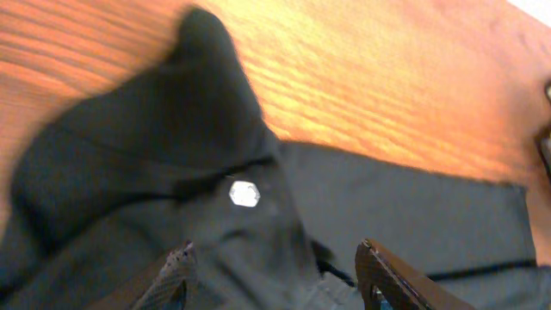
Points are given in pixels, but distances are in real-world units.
the spot at pixel (100, 264)–the spot at pixel (511, 147) distance - 21.1 in
depth order the spot at pixel (376, 156) vs the spot at pixel (100, 264) - farther - The spot at pixel (376, 156)
camera-to-spot at pixel (385, 40) distance - 13.5 in
deeper object, the spot at pixel (299, 281) vs the spot at pixel (511, 147) - The spot at pixel (511, 147)
the spot at pixel (85, 174)/the spot at pixel (373, 195) farther from lens - The spot at pixel (373, 195)
distance the spot at pixel (385, 40) to the spot at pixel (373, 195) - 7.7 in
